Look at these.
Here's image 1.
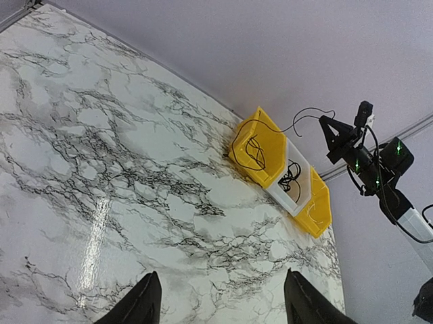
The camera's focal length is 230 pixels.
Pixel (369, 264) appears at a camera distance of 25.6 inches.
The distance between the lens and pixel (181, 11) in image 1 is 16.7 inches.
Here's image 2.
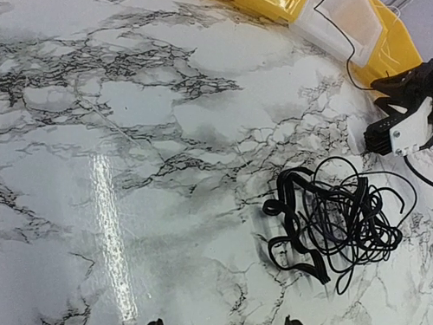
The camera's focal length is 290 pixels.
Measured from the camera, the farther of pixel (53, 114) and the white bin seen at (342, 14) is the white bin seen at (342, 14).
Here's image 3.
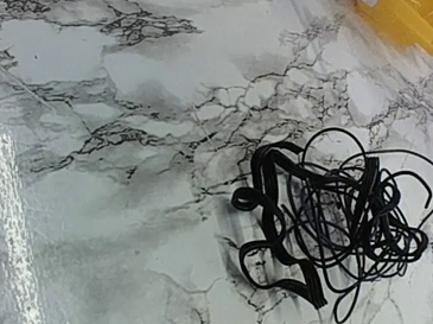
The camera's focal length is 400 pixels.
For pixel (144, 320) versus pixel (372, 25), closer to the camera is pixel (144, 320).
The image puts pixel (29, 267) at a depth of 5.8 inches.
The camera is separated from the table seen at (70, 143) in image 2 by 7.0 inches.
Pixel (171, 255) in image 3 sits 7.3 inches from the camera.
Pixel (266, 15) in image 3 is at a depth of 11.8 inches.
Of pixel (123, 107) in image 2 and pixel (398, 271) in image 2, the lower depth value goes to pixel (123, 107) in image 2.
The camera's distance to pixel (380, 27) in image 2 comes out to 13.0 inches.
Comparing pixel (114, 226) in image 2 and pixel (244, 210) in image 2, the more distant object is pixel (244, 210) in image 2.
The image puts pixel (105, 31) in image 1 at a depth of 16.8 inches.
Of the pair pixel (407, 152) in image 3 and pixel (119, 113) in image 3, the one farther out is pixel (407, 152) in image 3.
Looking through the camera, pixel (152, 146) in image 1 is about 15.2 inches away.
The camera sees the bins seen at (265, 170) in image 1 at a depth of 21.7 inches.
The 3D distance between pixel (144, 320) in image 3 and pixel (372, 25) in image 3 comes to 15.3 inches.
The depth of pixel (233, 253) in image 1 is 15.7 inches.
